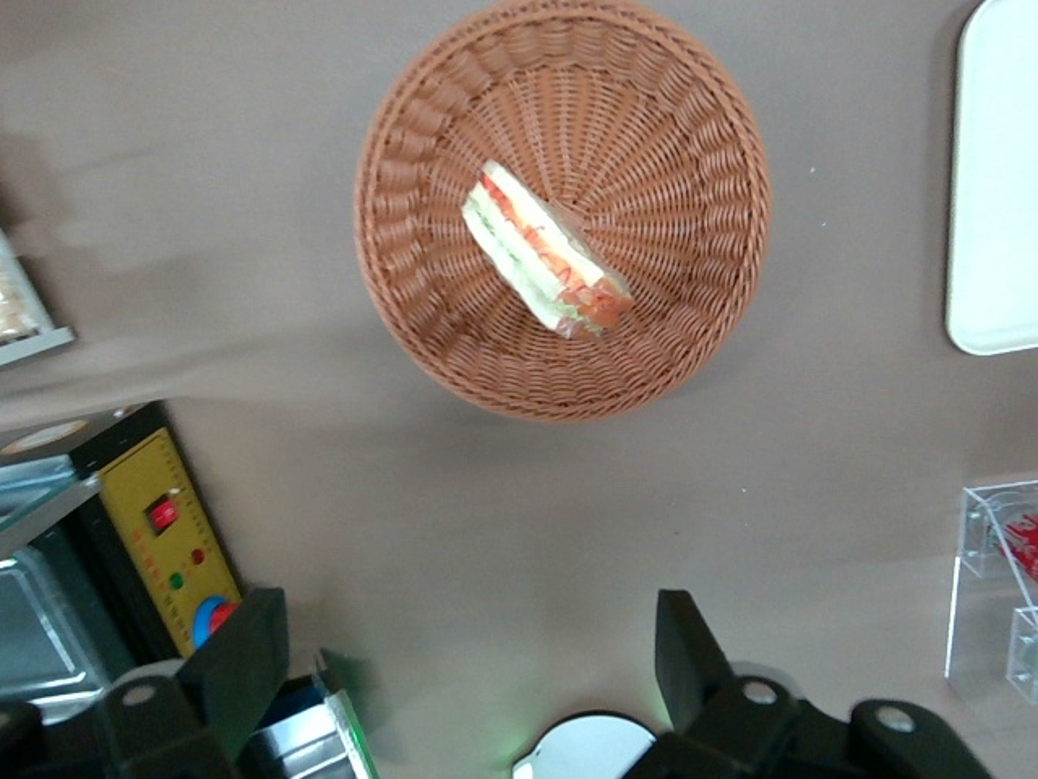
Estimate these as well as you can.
pos of the sandwich relative to cam, x right, y down, z forward, in inches
0.5, -3.4, 15.7
